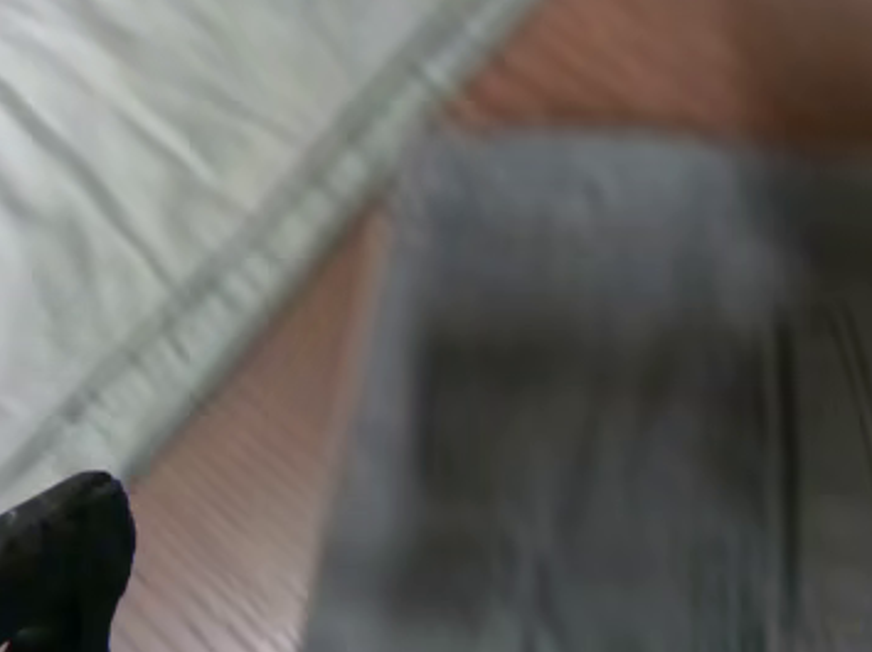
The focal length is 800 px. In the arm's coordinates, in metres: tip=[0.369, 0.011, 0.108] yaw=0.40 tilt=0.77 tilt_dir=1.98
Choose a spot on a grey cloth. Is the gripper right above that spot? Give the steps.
Grey cloth: pixel (698, 330)
Going straight down, the gripper lands at: (511, 498)
Error right in the image: about 0.050 m
Error up in the image: about 0.044 m
Image right, in the arm's axes = (cos(yaw), sin(yaw)) = (cos(0.40), sin(0.40)) = (0.921, 0.389)
Image up, in the arm's axes = (-sin(yaw), cos(yaw)) = (-0.389, 0.921)
Move = error right * image right + error up * image up = 0.050 * (0.921, 0.389) + 0.044 * (-0.389, 0.921) = (0.029, 0.060) m
Goal = tip + move = (0.369, 0.011) + (0.029, 0.060) = (0.398, 0.071) m
Length of the move = sqrt(0.029^2 + 0.060^2) = 0.067 m
Lined up (within 0.02 m)? 0.067 >= 0.02, so no
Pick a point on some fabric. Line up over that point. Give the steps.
Fabric: pixel (107, 6)
Going straight down, the gripper lands at: (511, 498)
Error right in the image: about -0.125 m
Error up in the image: about 0.142 m
Image right, in the arm's axes = (cos(yaw), sin(yaw)) = (cos(0.40), sin(0.40)) = (0.921, 0.389)
Image up, in the arm's axes = (-sin(yaw), cos(yaw)) = (-0.389, 0.921)
Move = error right * image right + error up * image up = -0.125 * (0.921, 0.389) + 0.142 * (-0.389, 0.921) = (-0.170, 0.082) m
Goal = tip + move = (0.369, 0.011) + (-0.170, 0.082) = (0.199, 0.093) m
Length of the move = sqrt((-0.170)^2 + 0.082^2) = 0.189 m
Lined up before the move (within 0.02 m)? 0.189 >= 0.02, so no
